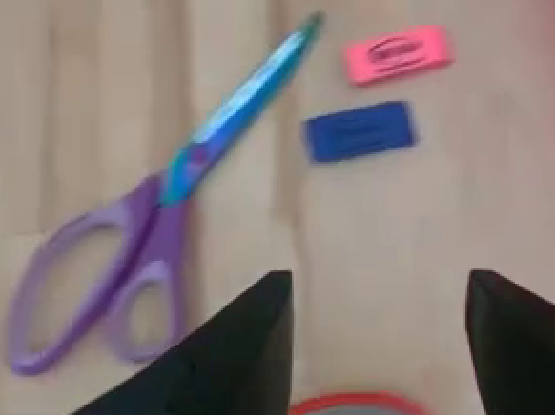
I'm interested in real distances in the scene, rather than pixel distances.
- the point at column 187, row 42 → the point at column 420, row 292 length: 16.5 centimeters
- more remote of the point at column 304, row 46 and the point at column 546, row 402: The point at column 304, row 46
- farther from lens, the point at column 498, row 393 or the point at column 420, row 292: The point at column 420, row 292
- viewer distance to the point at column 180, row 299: 28.2 centimeters
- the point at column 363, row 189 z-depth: 28.3 centimeters
